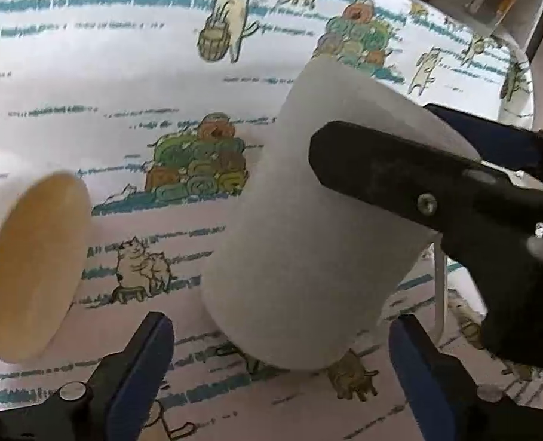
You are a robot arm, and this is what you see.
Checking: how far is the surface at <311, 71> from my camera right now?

Seen from the camera, the surface at <311, 71> lies at a depth of 10.9 cm.

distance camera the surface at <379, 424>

The range from the camera to the surface at <379, 424> is 15.5 cm.

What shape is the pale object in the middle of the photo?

Roughly cylindrical, slightly tapered

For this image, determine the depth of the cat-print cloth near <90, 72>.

The cat-print cloth near <90, 72> has a depth from the camera of 15.9 cm.

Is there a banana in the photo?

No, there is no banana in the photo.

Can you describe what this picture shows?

A black gripper is around a pale, cup-like object above a light surface printed with stripes and small cartoon animals, with another pale rounded object at the left edge.

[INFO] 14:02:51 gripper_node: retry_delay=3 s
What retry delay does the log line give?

The log line gives a retry delay of 3 s.

